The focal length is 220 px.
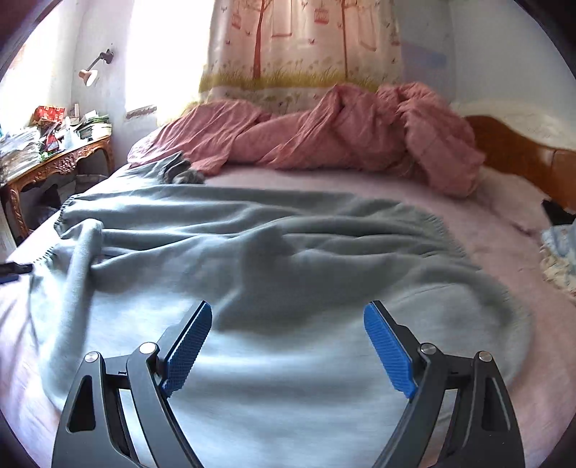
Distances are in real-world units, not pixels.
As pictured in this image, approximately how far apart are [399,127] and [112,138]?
1.722m

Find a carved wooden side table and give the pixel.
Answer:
(61, 166)

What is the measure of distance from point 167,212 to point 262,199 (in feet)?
0.570

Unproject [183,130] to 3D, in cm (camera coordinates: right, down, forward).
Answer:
(-41.0, -43.5, 71.1)

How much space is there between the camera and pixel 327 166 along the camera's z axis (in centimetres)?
66.3

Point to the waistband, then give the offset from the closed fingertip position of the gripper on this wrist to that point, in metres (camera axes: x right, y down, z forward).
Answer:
[446, 234], offset (0.266, -0.050, 0.175)

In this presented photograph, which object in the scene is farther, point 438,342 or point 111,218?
point 111,218

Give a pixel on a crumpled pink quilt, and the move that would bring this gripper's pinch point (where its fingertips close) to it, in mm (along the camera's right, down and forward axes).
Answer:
(342, 137), offset (159, -351, 466)

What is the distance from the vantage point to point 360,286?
0.209 metres

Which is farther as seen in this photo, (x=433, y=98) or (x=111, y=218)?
(x=433, y=98)

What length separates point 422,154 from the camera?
1.602ft

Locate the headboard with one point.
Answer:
(522,162)

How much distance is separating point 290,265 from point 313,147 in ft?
1.611

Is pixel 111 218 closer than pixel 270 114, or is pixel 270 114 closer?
pixel 111 218

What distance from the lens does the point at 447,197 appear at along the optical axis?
548 mm

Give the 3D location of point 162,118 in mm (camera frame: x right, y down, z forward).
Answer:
(-731, -713, 975)

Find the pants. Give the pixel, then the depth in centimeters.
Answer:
[252,245], 20.7 centimeters

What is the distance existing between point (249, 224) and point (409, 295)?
0.253m

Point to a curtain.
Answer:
(306, 47)

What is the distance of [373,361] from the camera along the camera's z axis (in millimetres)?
148

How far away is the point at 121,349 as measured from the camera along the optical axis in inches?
5.97

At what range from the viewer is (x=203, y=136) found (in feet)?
2.280

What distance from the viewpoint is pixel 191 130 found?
2.323 ft
